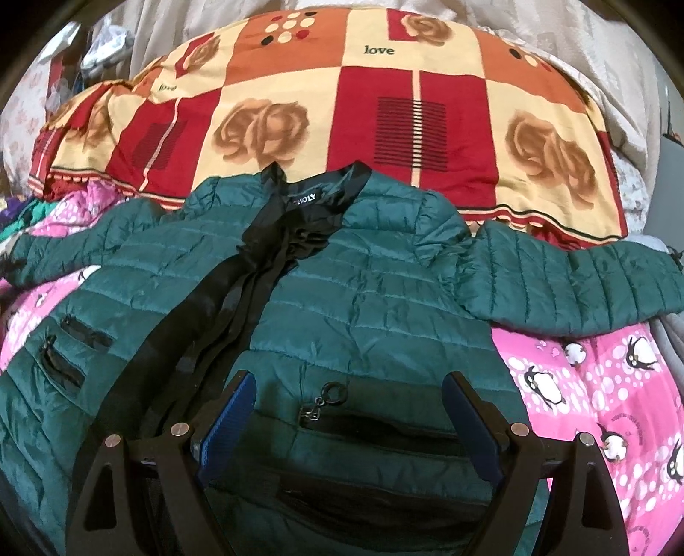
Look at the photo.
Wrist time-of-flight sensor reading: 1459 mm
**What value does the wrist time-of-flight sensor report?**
1459 mm

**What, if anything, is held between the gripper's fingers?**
Nothing; the fingers are open

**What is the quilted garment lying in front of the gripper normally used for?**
It is worn over other clothes to keep a person warm.

**For the dark green quilted jacket at (364,300) and the spot at (407,102), which is farther from the camera?**
spot at (407,102)

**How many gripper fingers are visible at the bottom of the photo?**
Two fingers

